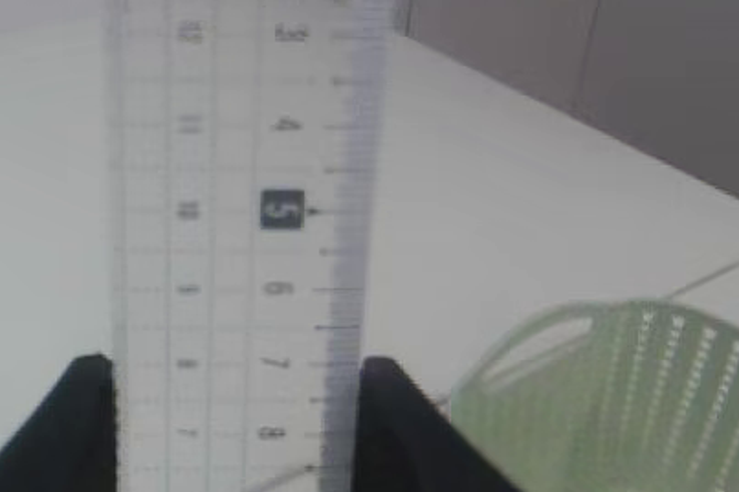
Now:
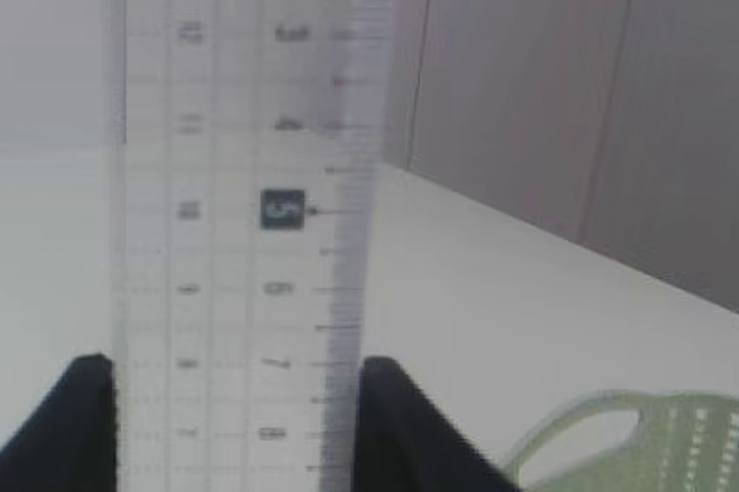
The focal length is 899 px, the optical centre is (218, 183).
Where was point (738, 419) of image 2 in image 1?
[679, 322]
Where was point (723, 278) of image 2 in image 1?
[710, 129]
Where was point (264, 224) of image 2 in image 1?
moved
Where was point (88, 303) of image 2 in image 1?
[104, 194]
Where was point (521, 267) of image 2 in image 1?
[510, 144]
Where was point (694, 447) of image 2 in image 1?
[640, 345]
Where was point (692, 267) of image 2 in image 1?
[681, 118]
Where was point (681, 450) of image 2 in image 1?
[629, 347]
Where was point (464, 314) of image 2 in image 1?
[453, 196]
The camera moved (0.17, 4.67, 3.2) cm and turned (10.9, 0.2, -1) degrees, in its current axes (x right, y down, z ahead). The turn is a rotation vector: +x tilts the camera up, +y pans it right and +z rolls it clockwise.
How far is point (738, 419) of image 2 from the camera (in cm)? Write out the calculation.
Match in image 1: (679, 322)
Lens distortion: small
Corrected for the turn = (679, 322) rotated by (-10.9, -0.2, 1) degrees = (694, 513)
Shift in y = 513 − 419 = 94 px
Pixels from centre = 513 − 183 = 330 px
Depth = (focal length × move down − pixels from centre × move ahead) ÷ shift = (899 × 4.67 − 330 × 3.2) ÷ 94 = (4198.33 − 1056) ÷ 94 = 3142.33 ÷ 94 = 33.4 cm
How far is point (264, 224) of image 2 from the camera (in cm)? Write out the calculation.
Match in image 1: it moved, so can't triangulate
Estimated depth ≈ 10.3 cm
